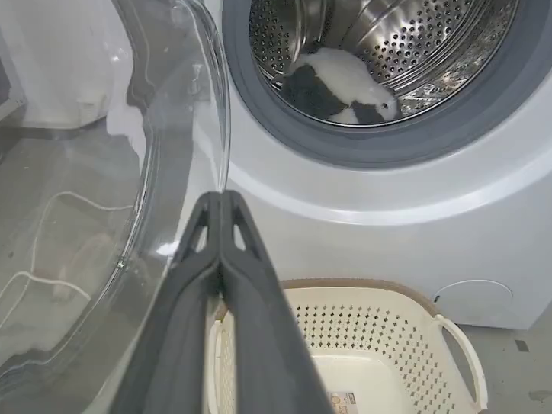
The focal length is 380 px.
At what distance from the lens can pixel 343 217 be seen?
533mm

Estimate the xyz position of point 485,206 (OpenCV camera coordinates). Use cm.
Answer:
(25.4, -0.2, 49.3)

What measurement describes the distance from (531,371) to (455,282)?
0.206 meters

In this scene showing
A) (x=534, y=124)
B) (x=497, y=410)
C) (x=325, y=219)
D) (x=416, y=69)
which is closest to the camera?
(x=534, y=124)

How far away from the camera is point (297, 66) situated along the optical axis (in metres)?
0.629

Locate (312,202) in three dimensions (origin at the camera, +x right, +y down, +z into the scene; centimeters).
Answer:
(4.9, -0.7, 53.2)

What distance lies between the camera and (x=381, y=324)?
1.955ft

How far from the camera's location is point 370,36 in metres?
0.710

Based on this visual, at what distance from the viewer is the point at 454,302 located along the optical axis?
62.2 cm

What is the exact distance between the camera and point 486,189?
0.491 meters

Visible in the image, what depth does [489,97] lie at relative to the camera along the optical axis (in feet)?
1.418

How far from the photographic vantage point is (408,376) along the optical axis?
0.584m

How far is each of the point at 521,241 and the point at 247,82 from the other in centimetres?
40.9

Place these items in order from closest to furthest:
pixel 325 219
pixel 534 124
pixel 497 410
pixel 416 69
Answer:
pixel 534 124, pixel 325 219, pixel 497 410, pixel 416 69

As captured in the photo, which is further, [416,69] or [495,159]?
[416,69]

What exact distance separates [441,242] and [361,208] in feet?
0.379

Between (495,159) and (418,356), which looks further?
(418,356)

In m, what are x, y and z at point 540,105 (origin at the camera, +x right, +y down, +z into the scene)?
(0.280, -0.109, 0.423)

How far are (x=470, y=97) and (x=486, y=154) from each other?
6.9 cm

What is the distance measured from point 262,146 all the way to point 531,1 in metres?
0.312

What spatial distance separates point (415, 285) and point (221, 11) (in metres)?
0.474

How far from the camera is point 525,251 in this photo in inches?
21.19

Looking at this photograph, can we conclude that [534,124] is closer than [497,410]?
Yes
